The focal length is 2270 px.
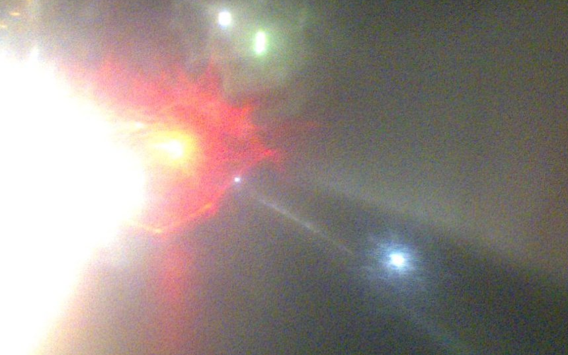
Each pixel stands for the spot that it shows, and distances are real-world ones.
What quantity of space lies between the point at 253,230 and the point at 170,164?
4.42 feet

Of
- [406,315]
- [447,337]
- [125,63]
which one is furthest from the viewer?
[125,63]

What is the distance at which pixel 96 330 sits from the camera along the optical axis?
94.4 ft

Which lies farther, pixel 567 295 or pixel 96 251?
pixel 96 251

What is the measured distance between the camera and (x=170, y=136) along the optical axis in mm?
28903

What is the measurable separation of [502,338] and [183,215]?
576 inches

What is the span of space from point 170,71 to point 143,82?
0.37 m

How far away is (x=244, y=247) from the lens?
28946 millimetres

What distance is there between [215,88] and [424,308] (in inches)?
446

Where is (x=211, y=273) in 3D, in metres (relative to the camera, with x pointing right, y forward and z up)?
(-0.92, 29.06, -1.22)

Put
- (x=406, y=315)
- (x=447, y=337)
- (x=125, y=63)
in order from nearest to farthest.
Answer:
(x=447, y=337), (x=406, y=315), (x=125, y=63)

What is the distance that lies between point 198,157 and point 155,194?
71 cm

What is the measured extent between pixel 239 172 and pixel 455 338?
525 inches

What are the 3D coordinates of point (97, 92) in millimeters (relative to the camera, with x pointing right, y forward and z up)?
(-2384, 28903, 1083)

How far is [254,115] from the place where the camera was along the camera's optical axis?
2870 centimetres

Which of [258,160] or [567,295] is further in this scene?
[258,160]

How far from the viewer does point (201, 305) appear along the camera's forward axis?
2889 centimetres

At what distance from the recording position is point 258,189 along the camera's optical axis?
2888 centimetres

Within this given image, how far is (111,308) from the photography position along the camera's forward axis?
94.6 feet

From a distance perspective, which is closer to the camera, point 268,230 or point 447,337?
point 447,337

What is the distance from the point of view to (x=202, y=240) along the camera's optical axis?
2899 cm

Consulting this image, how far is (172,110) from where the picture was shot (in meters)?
28.9

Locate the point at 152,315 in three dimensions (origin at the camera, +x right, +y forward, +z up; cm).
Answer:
(-167, 2870, -174)
